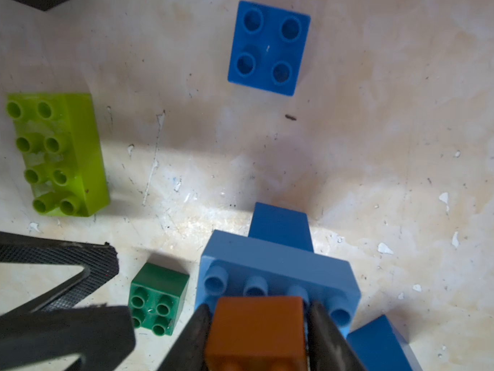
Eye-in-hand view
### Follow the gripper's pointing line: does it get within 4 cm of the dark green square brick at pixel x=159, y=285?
no

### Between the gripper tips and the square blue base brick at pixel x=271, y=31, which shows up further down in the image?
the gripper tips

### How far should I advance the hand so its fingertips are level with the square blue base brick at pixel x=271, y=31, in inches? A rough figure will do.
2 in

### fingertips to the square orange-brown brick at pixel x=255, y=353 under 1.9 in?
yes

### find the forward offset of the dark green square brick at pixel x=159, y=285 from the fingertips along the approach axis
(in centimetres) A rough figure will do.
5 cm

